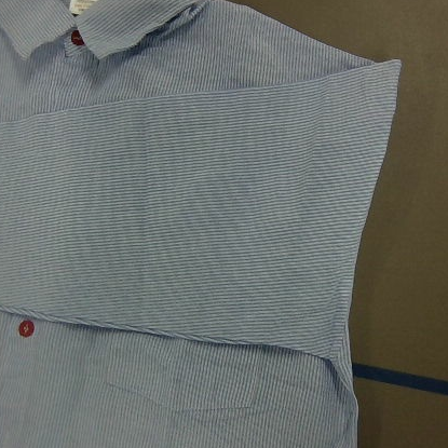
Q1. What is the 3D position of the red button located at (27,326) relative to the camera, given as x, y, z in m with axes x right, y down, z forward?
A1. (-0.154, 0.084, 0.381)

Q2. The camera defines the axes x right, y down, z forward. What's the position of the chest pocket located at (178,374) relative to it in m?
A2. (-0.037, 0.115, 0.363)

